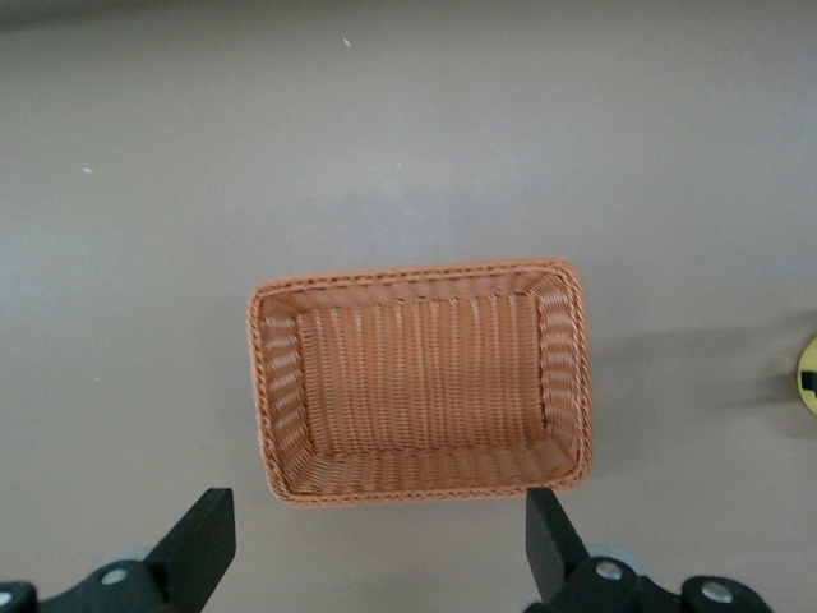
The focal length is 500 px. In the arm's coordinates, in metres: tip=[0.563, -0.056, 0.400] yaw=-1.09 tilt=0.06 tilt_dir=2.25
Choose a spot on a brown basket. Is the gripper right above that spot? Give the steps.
Brown basket: at (432, 382)
Where the gripper would land: (423, 331)
Offset right in the image ≈ 0.008 m
Offset up in the image ≈ -0.060 m
Image right, in the arm's axes = (cos(yaw), sin(yaw)) = (cos(-1.09), sin(-1.09)) = (0.462, -0.887)
Image up, in the arm's axes = (-sin(yaw), cos(yaw)) = (0.887, 0.462)
Move = offset right × image right + offset up × image up = 0.008 × (0.462, -0.887) + (-0.060) × (0.887, 0.462) = (-0.050, -0.035) m
Target = tip + move = (0.563, -0.056) + (-0.050, -0.035) = (0.513, -0.091) m
Distance to move = √((-0.050)² + (-0.035)²) = 0.061 m
Lined up (within 0.02 m)? 0.061 ≥ 0.02, so no
